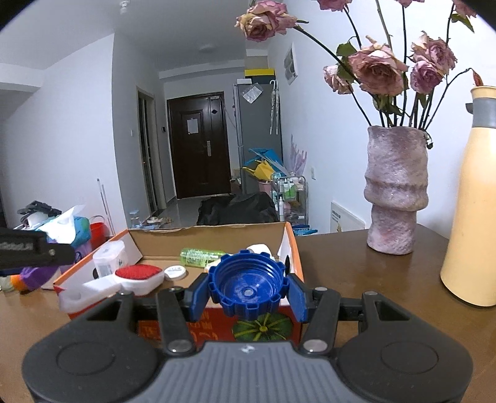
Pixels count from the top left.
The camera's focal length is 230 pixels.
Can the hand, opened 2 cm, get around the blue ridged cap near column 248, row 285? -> No.
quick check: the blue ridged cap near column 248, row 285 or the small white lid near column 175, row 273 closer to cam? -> blue ridged cap
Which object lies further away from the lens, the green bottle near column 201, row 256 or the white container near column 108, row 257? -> green bottle
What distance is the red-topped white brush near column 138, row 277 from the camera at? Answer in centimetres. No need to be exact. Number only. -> 26
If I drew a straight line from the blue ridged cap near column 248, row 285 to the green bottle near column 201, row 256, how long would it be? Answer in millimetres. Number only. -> 265
